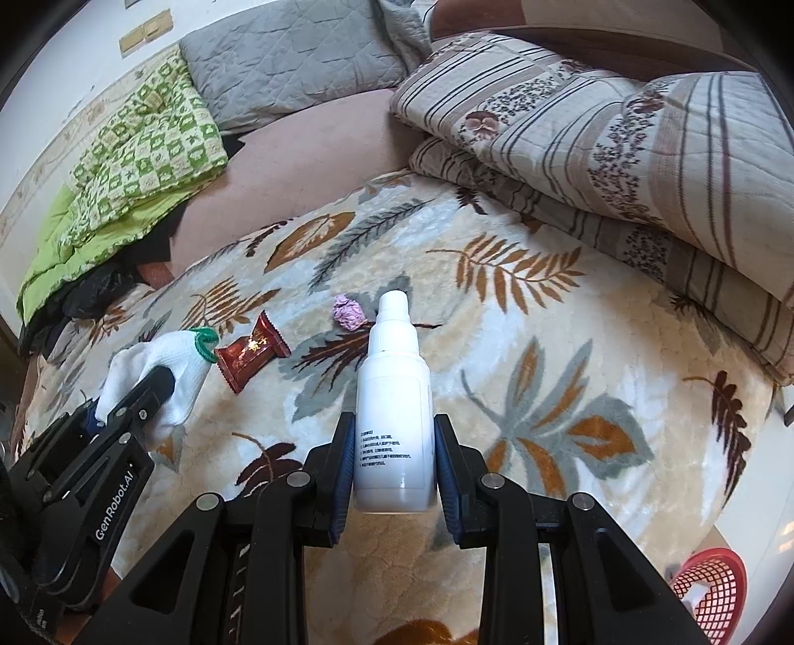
In a mirror-image copy of this picture, where would the white spray bottle near <393, 422> be relative to the red wrapper: left or right?
a: left
b: right
a
In the picture, if the red wrapper slid a little to the right, would the sideways gap between the red wrapper and the white spray bottle near <393, 422> widen?
a: no
b: yes
a
Moving the white spray bottle near <393, 422> and the red wrapper only sideways so that one eclipses the other as seen from the camera, which does the eclipsing, the white spray bottle near <393, 422> or the red wrapper?
a: the white spray bottle
b: the red wrapper
a
With fake shallow focus locked on the nearest part of the scene, which of the red wrapper or the white spray bottle near <393, 422> would look softer?
a: the white spray bottle
b: the red wrapper
b
